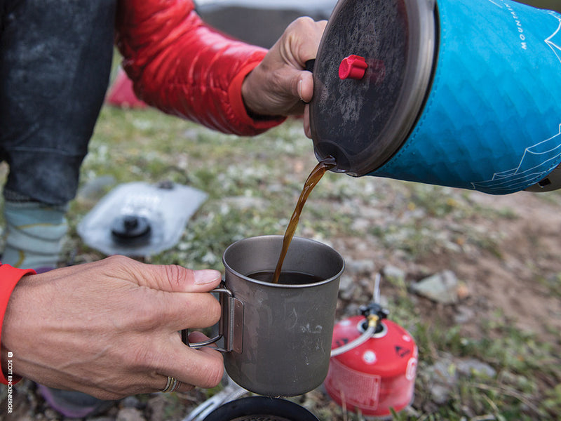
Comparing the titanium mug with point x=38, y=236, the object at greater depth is point x=38, y=236.
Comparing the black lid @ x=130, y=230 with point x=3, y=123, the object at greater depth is the black lid @ x=130, y=230.
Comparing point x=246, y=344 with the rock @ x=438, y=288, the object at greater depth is the rock @ x=438, y=288.
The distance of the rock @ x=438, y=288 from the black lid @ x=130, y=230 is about 383 mm.
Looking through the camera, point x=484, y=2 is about 422 mm away.
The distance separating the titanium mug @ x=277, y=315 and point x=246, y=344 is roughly 34 mm.
